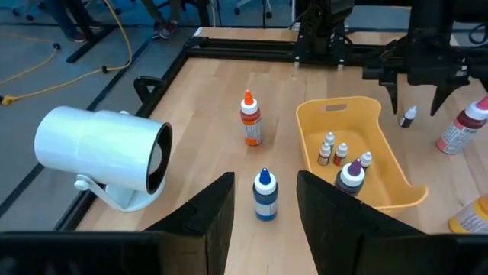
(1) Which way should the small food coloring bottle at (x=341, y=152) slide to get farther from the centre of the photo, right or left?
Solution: right
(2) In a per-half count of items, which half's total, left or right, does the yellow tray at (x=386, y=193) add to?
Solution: right
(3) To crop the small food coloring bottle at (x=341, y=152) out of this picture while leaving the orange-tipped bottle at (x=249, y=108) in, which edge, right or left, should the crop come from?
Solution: right
